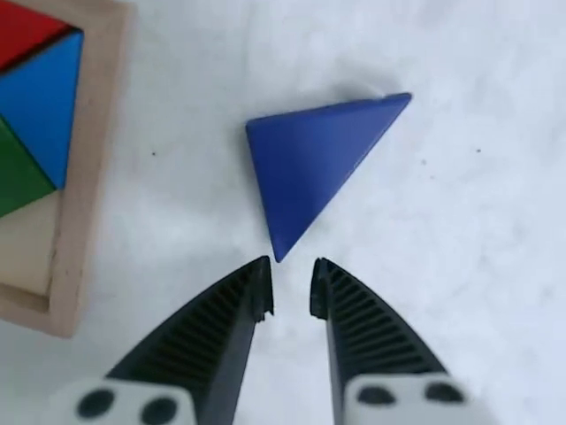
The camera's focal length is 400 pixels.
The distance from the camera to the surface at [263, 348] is 15.8cm.
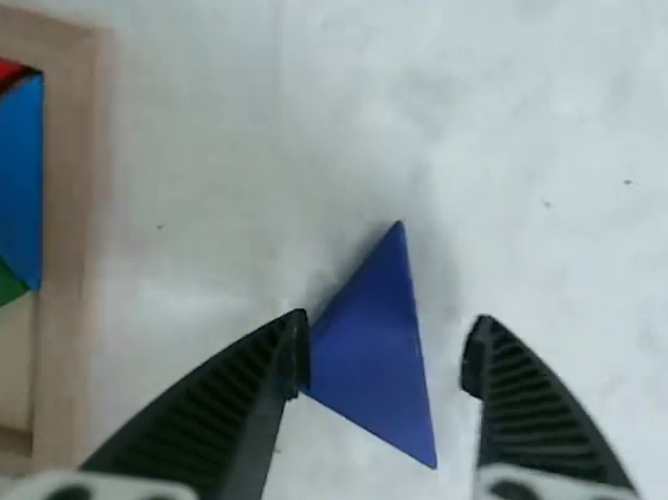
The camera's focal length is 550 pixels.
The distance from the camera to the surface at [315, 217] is 11.9cm.
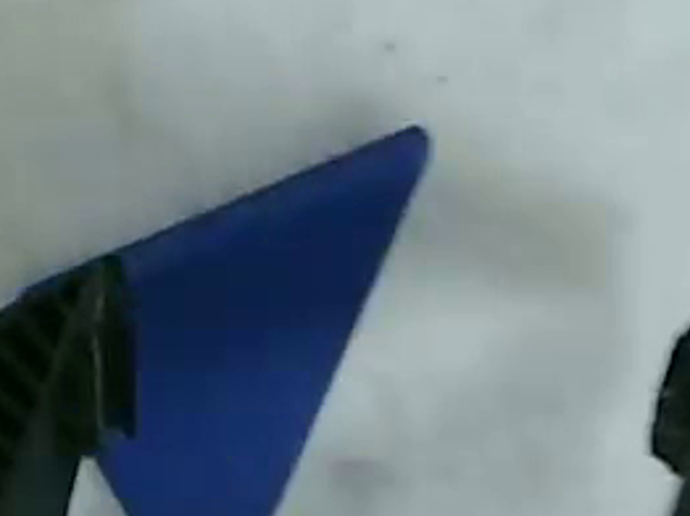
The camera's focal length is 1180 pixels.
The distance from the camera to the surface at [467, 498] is 14.4cm.
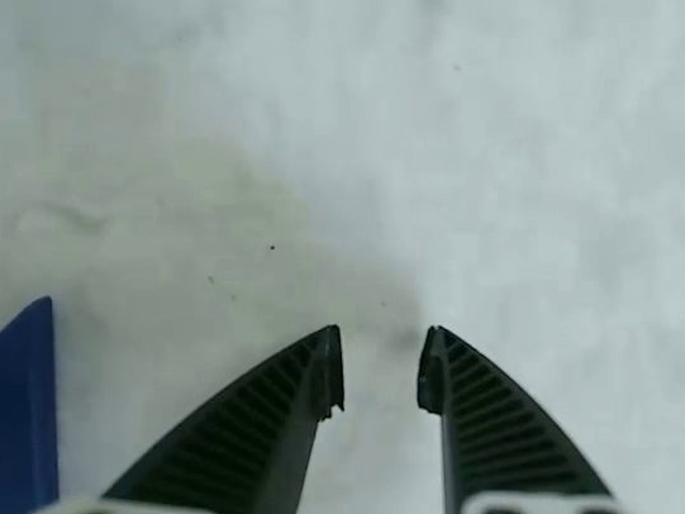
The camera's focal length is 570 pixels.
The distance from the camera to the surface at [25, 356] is 12.9cm.
